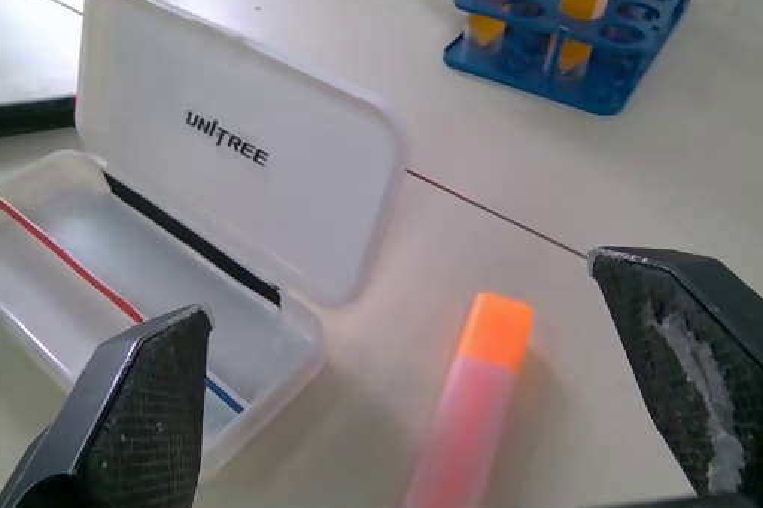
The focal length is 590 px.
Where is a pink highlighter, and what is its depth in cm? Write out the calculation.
Location: (467, 414)
Edge pixels: (437, 406), (502, 428)
Span in the image = √((502 - 437)² + (428 - 406)²) = 69 px
Real span ≈ 2.7 cm
Depth = focal length × real span / span in the image = 590 × 2.7 / 69 = 23.1 cm
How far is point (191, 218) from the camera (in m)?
0.265
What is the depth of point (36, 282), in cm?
25.8
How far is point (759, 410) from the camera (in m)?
0.060
